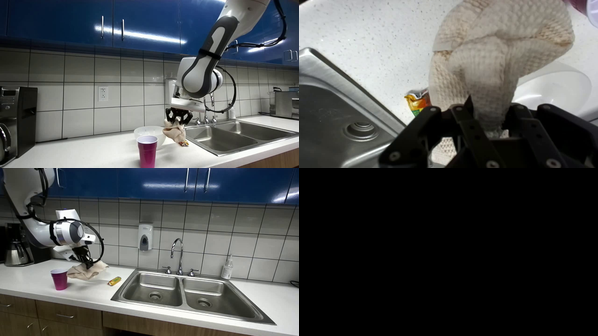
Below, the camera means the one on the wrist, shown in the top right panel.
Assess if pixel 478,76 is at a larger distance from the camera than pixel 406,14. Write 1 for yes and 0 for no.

0

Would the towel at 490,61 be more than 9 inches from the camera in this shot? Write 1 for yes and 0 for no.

0

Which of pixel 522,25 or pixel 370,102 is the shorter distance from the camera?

I'd say pixel 522,25.

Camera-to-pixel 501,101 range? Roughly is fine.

Around 5 inches.

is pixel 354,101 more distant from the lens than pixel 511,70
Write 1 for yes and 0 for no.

1

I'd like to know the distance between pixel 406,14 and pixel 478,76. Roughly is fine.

I'd say 6 inches.

